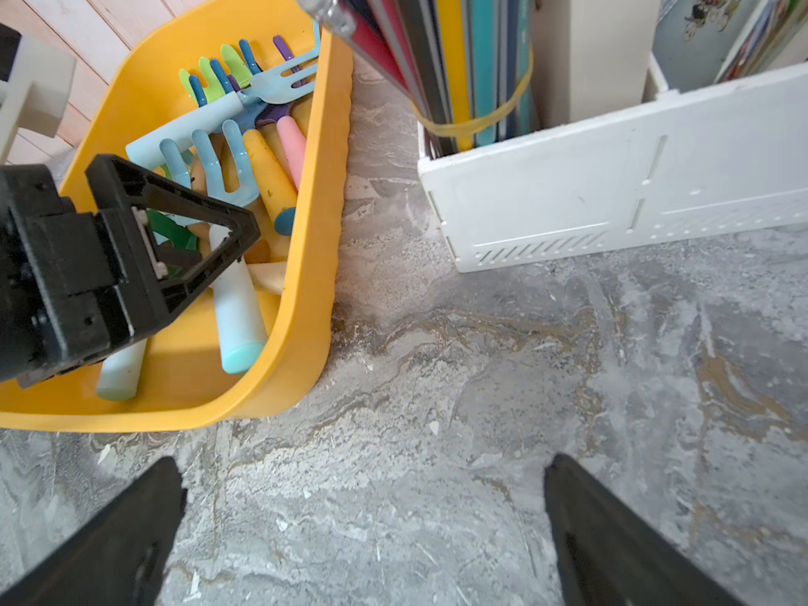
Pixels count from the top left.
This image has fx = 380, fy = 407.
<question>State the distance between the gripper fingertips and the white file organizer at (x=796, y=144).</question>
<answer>Something like 178 mm.</answer>
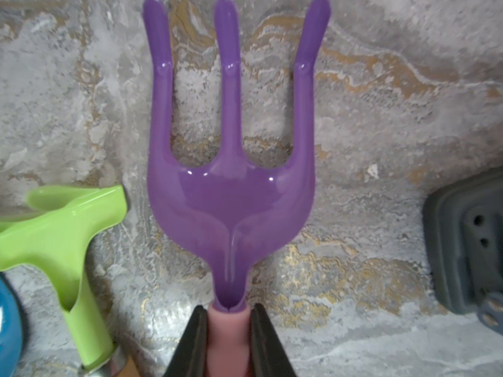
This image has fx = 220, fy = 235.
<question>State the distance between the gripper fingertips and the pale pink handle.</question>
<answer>Something like 18 mm.</answer>
